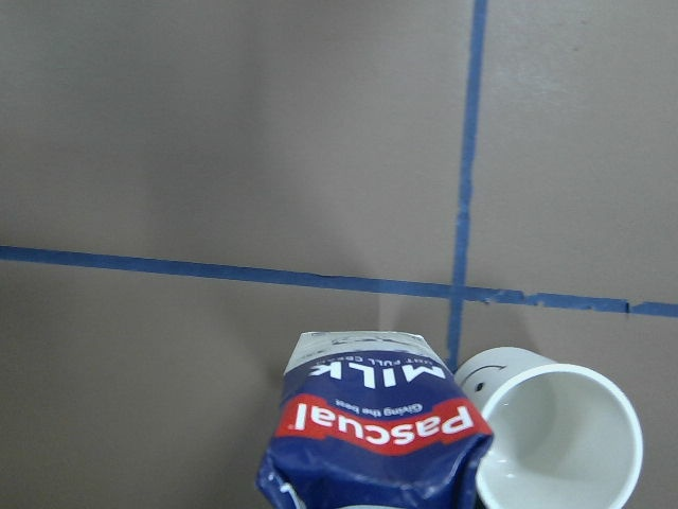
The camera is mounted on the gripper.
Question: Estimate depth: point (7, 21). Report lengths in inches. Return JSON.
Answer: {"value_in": 13.6}

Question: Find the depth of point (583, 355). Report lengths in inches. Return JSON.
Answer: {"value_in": 14.0}

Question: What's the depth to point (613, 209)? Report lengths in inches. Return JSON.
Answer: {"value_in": 14.1}

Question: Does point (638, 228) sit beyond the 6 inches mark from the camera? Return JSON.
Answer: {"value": true}

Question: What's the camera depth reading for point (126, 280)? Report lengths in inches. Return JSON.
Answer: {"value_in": 13.6}

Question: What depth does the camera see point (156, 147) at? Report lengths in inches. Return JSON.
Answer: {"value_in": 13.7}

